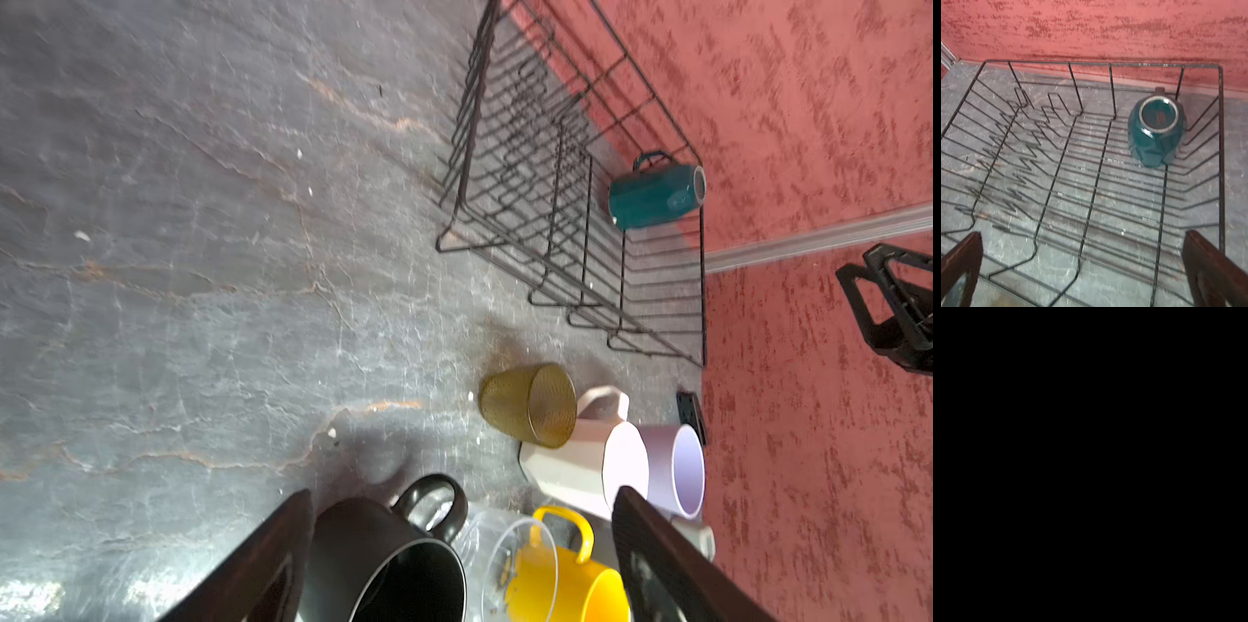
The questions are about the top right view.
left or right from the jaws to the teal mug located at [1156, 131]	right
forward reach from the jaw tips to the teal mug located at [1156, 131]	163 mm
